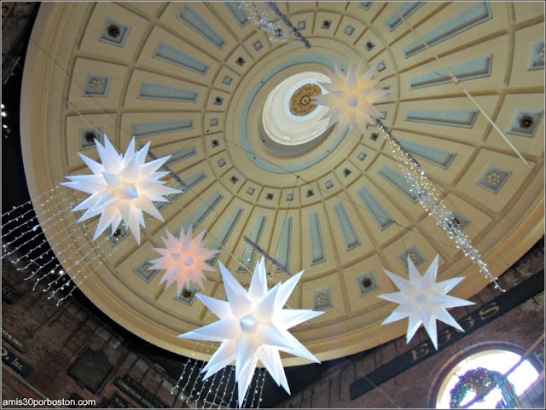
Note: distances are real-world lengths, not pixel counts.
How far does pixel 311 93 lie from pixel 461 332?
26.6 ft

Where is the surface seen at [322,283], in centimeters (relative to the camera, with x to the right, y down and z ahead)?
(166, 261, 1380)

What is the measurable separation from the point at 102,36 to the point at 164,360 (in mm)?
9852

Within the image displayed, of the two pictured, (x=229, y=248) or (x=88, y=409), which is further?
(x=229, y=248)

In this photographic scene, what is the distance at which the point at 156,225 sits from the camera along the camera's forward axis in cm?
1332

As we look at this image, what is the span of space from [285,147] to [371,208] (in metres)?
3.40

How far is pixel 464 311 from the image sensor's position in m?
11.3

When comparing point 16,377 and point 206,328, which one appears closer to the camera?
point 206,328

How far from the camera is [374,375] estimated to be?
12.0 metres

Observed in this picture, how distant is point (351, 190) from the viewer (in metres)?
13.4

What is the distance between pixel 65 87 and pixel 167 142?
3069 millimetres

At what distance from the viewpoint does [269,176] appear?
13.4 meters

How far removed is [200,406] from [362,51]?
11.8 metres

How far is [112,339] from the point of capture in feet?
43.0

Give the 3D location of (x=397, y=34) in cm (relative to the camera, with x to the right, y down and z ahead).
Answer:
(319, -436, 1059)

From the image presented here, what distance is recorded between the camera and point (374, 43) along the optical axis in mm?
10852

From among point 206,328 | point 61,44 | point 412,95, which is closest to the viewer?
point 206,328

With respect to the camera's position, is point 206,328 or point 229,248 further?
point 229,248

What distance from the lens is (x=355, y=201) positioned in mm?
13406

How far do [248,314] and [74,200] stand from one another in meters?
7.77

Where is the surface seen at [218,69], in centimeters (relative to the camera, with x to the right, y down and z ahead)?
(-150, -376, 1151)

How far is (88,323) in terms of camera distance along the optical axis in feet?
42.1

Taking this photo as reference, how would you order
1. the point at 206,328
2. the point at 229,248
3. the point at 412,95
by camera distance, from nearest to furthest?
the point at 206,328, the point at 412,95, the point at 229,248
